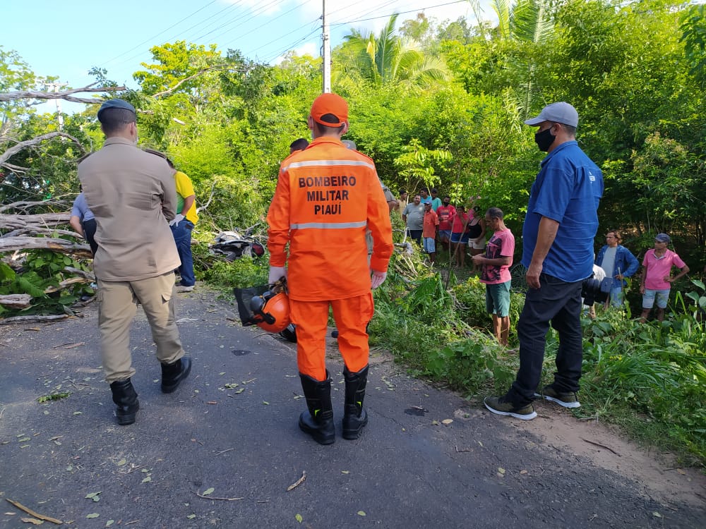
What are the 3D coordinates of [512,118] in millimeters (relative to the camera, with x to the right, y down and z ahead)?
(3790, -3471, 11023)

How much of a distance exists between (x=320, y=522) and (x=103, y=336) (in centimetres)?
196

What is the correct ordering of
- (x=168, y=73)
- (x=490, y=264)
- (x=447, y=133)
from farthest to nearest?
(x=168, y=73)
(x=447, y=133)
(x=490, y=264)

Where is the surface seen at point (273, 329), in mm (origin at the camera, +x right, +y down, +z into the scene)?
(-514, 418, 2996)

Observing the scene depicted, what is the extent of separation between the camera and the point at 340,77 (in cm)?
2384

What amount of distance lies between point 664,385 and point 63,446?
428 centimetres

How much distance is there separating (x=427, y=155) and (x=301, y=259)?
11.5 meters

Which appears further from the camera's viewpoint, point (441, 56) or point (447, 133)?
point (441, 56)

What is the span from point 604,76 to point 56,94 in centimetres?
1034

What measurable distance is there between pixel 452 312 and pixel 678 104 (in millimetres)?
7309

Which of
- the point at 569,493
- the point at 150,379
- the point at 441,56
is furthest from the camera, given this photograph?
the point at 441,56

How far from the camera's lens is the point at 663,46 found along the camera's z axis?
32.1 feet

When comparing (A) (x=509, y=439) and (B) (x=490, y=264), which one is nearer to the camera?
(A) (x=509, y=439)

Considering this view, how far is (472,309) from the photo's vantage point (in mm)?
7242

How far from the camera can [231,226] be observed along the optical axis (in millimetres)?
10570

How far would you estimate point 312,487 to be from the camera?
2609mm

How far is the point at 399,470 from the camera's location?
277 centimetres

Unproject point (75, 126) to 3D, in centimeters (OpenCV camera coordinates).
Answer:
(-510, -253, 850)

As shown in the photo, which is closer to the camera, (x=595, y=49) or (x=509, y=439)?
(x=509, y=439)

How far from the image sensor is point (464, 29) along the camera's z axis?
4272 cm

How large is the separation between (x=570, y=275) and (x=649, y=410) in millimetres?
1165

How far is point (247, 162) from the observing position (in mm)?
14312

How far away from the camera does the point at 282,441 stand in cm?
307
